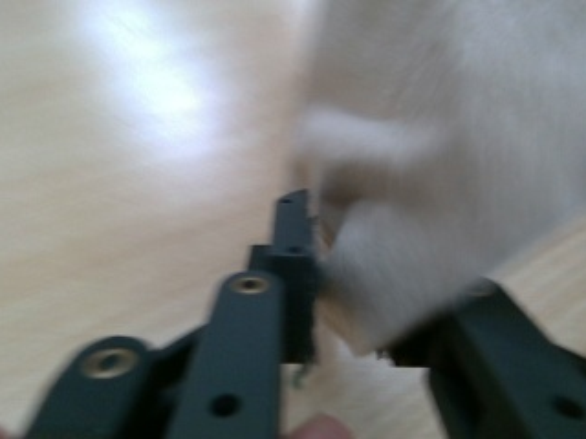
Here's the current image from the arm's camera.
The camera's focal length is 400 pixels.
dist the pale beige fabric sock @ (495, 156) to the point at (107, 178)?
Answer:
approx. 0.145m
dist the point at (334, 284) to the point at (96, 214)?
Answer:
approx. 0.106m
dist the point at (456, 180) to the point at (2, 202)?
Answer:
approx. 0.160m
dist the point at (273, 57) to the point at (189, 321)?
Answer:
approx. 0.164m
